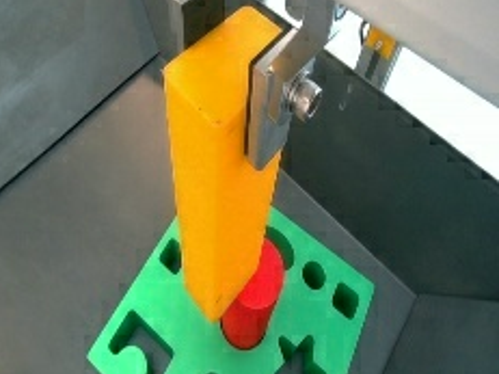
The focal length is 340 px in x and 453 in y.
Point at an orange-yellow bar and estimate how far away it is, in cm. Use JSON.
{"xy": [223, 204], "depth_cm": 16.3}
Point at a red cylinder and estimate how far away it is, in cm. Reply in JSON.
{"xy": [247, 321], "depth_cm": 29.0}
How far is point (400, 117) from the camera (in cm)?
37.5
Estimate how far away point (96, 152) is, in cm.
51.7
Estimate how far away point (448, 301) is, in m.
0.398
